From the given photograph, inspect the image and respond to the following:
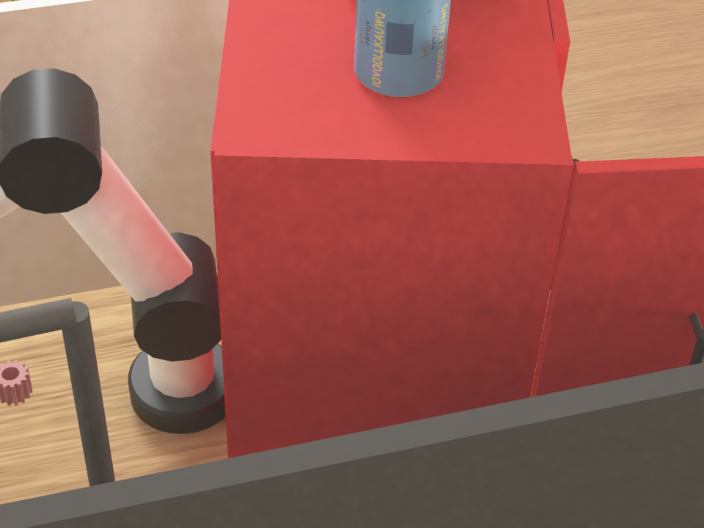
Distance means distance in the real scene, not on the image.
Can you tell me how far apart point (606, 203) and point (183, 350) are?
510 millimetres

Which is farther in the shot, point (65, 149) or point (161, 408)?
point (161, 408)

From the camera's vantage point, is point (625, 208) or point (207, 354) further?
point (207, 354)

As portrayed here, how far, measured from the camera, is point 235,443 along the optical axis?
133.0 cm

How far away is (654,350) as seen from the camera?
123.5 centimetres

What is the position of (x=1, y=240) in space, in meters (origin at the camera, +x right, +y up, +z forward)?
(-0.512, 0.034, 2.033)

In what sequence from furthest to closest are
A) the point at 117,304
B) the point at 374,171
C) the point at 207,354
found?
1. the point at 117,304
2. the point at 207,354
3. the point at 374,171

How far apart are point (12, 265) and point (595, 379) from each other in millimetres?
1096

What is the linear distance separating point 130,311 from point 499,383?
539mm

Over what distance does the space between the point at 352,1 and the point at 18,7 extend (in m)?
0.700

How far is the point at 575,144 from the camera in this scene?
2.877m

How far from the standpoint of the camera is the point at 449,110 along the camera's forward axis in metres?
1.123

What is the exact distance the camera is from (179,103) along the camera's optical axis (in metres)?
1.946

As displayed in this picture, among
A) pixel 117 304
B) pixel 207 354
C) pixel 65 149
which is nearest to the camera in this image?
pixel 65 149

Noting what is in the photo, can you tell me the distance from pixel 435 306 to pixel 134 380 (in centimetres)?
45.0

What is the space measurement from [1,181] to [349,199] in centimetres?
32.9

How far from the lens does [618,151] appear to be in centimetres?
286.6

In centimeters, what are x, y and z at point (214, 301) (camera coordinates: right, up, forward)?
(-13.8, -3.8, 139.8)

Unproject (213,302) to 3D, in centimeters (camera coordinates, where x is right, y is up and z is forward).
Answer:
(-13.9, -3.9, 139.4)

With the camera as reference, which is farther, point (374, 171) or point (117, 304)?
point (117, 304)

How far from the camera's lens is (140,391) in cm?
149.9

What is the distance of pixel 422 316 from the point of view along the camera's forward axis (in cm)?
120.2

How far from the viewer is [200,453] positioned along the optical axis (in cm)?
148.6
